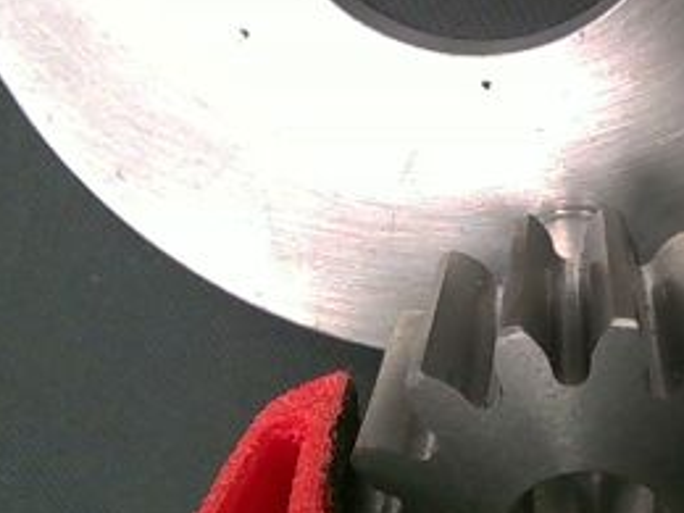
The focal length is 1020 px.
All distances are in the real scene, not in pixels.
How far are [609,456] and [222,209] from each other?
71 mm

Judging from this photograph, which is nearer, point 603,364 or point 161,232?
point 603,364

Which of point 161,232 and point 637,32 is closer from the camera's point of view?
point 637,32

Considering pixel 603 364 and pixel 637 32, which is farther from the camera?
pixel 637 32

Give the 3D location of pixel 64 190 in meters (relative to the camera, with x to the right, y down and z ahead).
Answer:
(-0.038, -0.010, 0.148)

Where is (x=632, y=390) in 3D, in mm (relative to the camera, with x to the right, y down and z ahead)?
(23, 10, 77)

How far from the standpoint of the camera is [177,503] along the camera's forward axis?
167 millimetres

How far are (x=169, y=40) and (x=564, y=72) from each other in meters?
0.049

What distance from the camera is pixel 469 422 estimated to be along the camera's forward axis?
81 millimetres

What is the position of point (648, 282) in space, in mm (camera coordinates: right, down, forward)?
(29, 3, 94)

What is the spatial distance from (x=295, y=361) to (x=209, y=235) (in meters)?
0.025

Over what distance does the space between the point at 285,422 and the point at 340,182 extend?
50 millimetres

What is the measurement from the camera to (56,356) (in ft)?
0.526

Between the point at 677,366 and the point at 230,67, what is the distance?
0.234 ft

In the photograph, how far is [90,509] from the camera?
0.561ft

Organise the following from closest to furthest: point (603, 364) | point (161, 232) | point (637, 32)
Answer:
point (603, 364) → point (637, 32) → point (161, 232)

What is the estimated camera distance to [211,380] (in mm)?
156

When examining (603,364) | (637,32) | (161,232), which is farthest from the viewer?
(161,232)

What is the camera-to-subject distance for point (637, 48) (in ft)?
0.381

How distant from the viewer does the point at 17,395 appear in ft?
0.541

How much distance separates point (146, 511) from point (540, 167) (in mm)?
87

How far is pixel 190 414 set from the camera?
15.9 cm

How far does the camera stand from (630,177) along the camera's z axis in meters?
0.123
